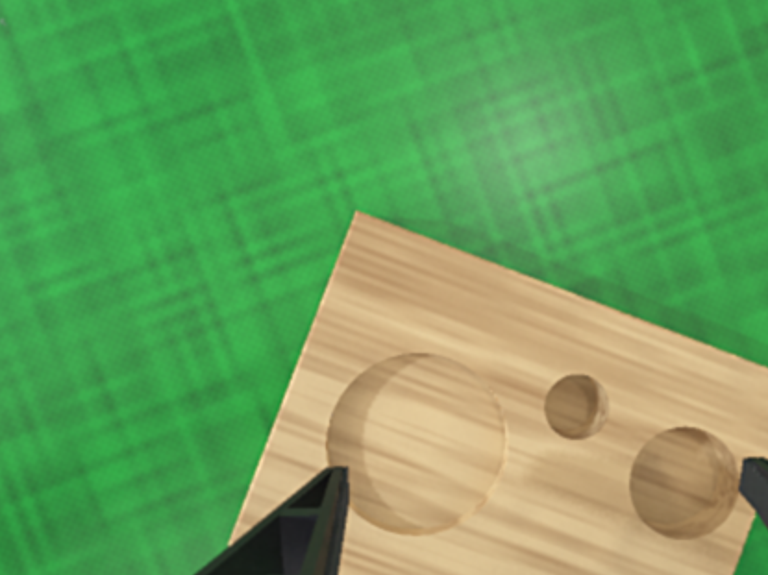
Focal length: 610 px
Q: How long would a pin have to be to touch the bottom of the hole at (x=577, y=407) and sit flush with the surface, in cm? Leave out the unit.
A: 1
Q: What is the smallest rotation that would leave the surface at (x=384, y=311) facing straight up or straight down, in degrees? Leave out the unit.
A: 0
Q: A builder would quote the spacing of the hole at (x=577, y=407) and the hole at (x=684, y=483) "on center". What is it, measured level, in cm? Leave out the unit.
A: 3
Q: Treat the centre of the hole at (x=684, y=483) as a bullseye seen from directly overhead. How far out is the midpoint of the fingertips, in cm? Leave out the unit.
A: 4
